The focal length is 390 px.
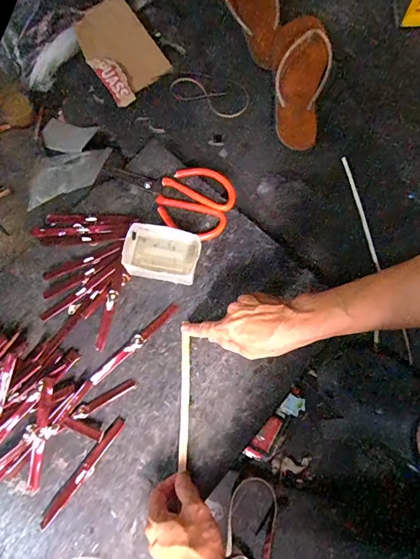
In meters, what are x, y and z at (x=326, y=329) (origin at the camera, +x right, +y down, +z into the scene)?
(0.128, 0.055, 0.431)

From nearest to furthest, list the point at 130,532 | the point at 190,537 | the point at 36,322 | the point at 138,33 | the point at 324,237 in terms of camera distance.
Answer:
the point at 190,537
the point at 130,532
the point at 36,322
the point at 324,237
the point at 138,33

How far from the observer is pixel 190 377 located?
0.54 metres

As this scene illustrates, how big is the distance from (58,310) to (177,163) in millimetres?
293

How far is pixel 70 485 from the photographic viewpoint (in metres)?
0.50

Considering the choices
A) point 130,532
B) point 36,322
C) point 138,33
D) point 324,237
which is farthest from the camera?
point 138,33

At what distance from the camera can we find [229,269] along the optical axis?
1.913 feet

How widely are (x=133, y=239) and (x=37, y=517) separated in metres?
0.38

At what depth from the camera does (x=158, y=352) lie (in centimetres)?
54.7

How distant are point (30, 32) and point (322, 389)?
74.3 cm

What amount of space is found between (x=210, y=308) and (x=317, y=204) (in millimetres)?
256

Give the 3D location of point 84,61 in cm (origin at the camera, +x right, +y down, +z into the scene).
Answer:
(-21.4, -37.3, 67.9)

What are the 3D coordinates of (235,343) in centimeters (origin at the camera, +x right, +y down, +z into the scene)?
(3.2, 7.9, 48.5)

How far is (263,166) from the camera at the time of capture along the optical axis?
0.67 metres

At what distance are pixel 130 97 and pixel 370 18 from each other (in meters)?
0.48

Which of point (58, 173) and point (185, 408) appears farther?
point (58, 173)

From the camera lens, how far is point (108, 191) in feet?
1.99

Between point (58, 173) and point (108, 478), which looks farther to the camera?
point (58, 173)

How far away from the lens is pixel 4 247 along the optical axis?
60.4 centimetres

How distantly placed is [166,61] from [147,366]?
1.730ft

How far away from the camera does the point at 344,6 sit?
76.2 centimetres

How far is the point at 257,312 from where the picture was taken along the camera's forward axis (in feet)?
1.54

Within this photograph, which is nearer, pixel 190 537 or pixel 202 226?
pixel 190 537
